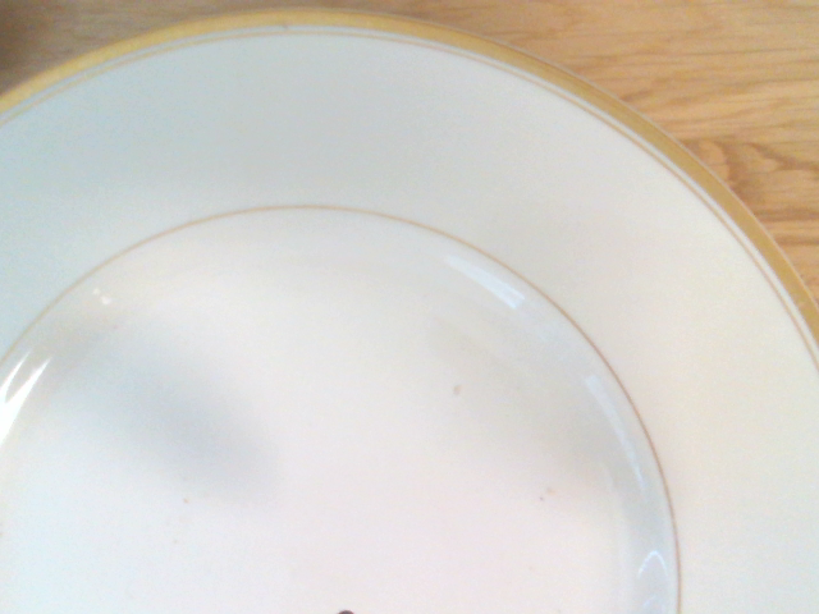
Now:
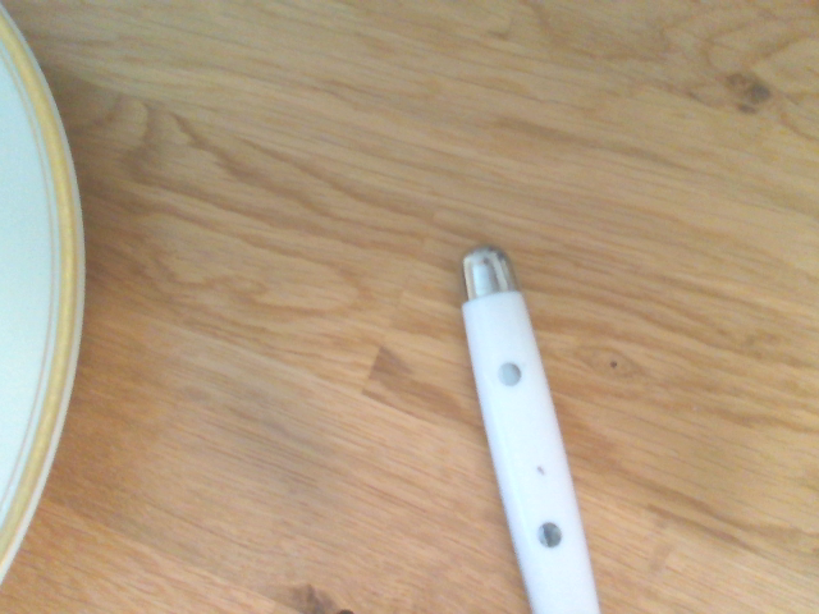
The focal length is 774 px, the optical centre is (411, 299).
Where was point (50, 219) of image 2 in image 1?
[783, 295]
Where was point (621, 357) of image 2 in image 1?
out of view
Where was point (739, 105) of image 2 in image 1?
out of view
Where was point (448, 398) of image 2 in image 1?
out of view
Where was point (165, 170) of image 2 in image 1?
[766, 203]
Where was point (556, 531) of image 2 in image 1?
out of view
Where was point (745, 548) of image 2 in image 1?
out of view
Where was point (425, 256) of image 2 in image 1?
out of view
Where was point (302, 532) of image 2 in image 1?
out of view
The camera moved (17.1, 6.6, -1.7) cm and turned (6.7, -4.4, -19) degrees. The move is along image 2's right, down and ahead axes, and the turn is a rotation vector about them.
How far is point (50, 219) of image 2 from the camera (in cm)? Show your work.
Same point in image 1: (783, 295)
Lens distortion: small
With the camera's turn undone = (783, 295) rotated by (-6.7, 4.4, 19) degrees = (829, 525)
Parallax in x = 829 − 50 = 779 px
Pixels from centre = 829 − 411 = 418 px
Depth = (focal length × move right − pixels from centre × move ahead) ÷ parallax = (774 × 17.1 − 418 × (-1.7)) ÷ 779 = (13235.4 − (-710.6)) ÷ 779 = 13946 ÷ 779 = 17.9 cm
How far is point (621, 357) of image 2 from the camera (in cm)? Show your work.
Same point in image 1: out of view, so can't triangulate
Depth by eye ≈ 19.6 cm
